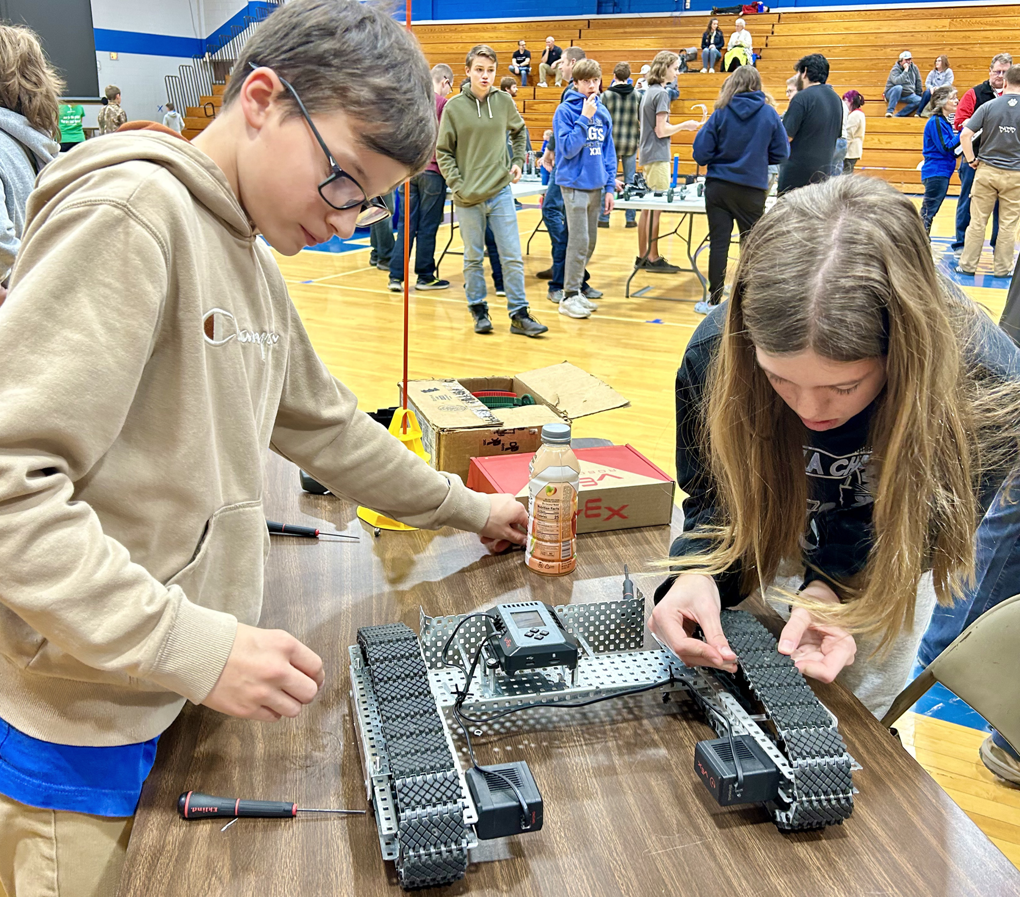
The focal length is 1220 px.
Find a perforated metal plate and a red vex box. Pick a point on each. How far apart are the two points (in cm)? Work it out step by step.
Perforated metal plate: pixel (574, 619), depth ≈ 137.8 cm
Red vex box: pixel (600, 486), depth ≈ 167.1 cm
Offset across the image ≈ 15.0 cm
Depth offset = 167.1 − 137.8 = 29.3 cm
Distance = √(offset across the image² + depth offset²) = √(15.0² + 29.3²) = 32.9 cm
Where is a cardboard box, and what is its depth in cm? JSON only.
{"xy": [501, 427], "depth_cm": 184.7}
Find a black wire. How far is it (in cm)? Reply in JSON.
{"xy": [574, 704], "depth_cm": 127.9}
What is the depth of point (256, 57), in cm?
116.3
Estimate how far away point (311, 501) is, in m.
1.75
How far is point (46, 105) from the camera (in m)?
2.52
